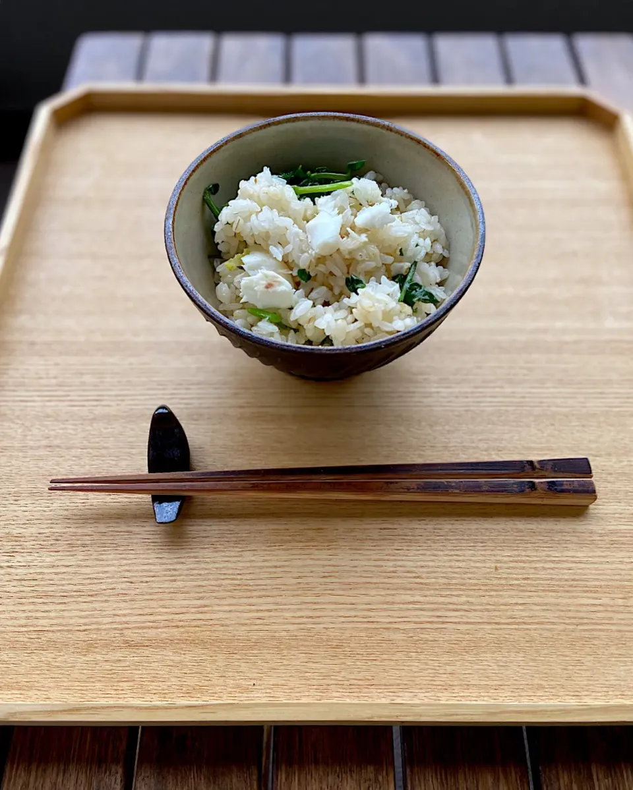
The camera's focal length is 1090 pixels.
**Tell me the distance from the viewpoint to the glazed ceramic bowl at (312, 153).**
49.9 centimeters

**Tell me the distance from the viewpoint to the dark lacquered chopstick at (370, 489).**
46.8 centimeters

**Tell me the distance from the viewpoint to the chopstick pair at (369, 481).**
46.9 centimeters

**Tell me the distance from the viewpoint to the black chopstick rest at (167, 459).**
47.8 centimeters

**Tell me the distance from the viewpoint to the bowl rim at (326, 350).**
43.4 centimeters

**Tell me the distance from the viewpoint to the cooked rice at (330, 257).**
46.0 centimeters

